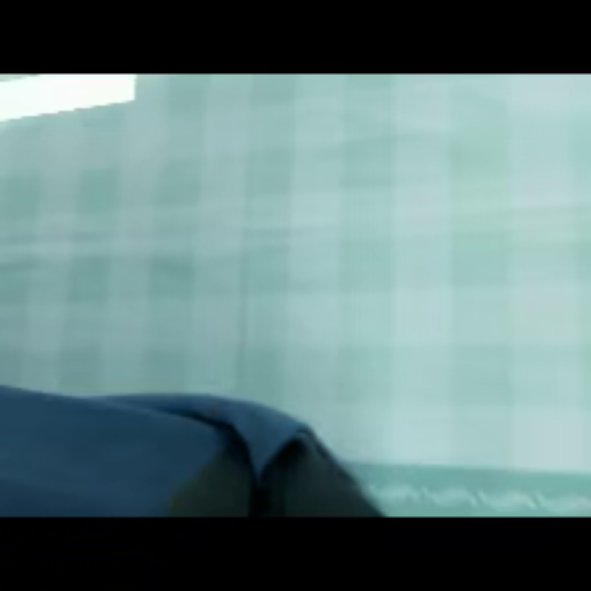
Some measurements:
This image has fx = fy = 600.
distance from camera to the spot at pixel 241,368? I need it in m. Answer in JSON. -> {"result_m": 0.462}
What distance is the spot at pixel 476,143 from the camera at? I need it in m. Answer in JSON. -> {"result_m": 0.434}
Is the camera more than 0.9 metres away from the spot at pixel 138,101? Answer in JSON. -> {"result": false}
depth from camera for the spot at pixel 468,251
I need it in m. Answer in JSON. -> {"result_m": 0.422}
Please report the distance between the lens and the spot at pixel 357,439. I need it in m. Answer in JSON. -> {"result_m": 0.423}
Distance of the spot at pixel 468,325 from the lens? I need it in m. Answer in JSON. -> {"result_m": 0.413}
Depth estimate for the spot at pixel 484,207, please. I need it in m. Answer in JSON. -> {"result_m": 0.425}
